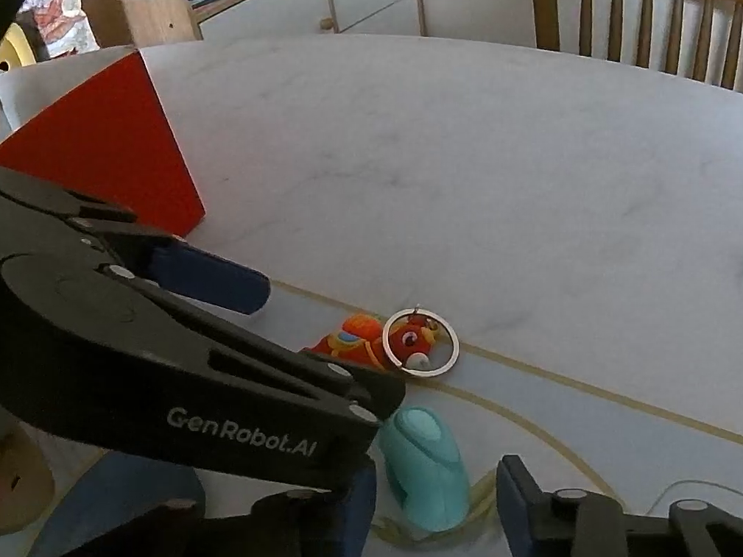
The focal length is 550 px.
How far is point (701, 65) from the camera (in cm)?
77.2
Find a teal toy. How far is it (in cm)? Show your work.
Location: (427, 469)
Opposite edges: (401, 407), (448, 531)
Size in pixels = √((448 − 401)² + (531 − 407)²) = 133 px
Real size ≈ 3.9 cm
Distance = focal length × real size / size in pixels = 550 × 3.9 / 133 = 16.1 cm
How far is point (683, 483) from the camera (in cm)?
16.0
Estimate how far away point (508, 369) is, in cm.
19.9
